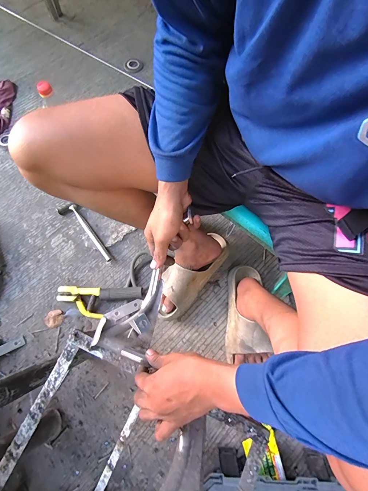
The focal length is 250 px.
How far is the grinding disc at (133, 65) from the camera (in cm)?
105.8
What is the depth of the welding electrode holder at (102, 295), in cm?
73.5
